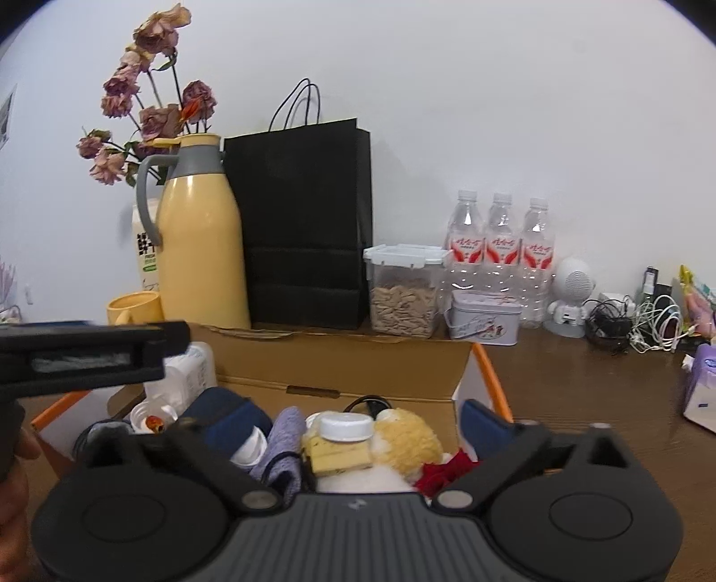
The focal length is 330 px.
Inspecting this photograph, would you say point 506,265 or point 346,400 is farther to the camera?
point 506,265

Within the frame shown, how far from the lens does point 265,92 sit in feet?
1.724

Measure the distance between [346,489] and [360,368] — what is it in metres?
0.182

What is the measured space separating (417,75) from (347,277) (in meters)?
0.391

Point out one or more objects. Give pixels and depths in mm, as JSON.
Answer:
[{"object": "small white-capped yellow bottle", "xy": [342, 441], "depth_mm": 167}]

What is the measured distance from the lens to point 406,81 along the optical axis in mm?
473

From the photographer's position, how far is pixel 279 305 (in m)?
0.548

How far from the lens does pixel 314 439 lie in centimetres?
17.2

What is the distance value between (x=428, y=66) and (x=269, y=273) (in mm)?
470

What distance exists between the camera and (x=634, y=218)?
0.453m

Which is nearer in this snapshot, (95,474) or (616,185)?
(95,474)

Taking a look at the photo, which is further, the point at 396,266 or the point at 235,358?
the point at 396,266

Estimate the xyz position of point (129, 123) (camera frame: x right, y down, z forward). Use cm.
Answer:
(-60.4, -52.6, 60.0)

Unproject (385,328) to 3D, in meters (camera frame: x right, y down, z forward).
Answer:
(0.040, 0.008, 0.505)

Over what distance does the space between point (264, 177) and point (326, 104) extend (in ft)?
0.630

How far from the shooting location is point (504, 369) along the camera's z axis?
40.2 centimetres

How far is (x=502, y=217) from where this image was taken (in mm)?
508

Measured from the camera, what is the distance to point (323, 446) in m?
0.167
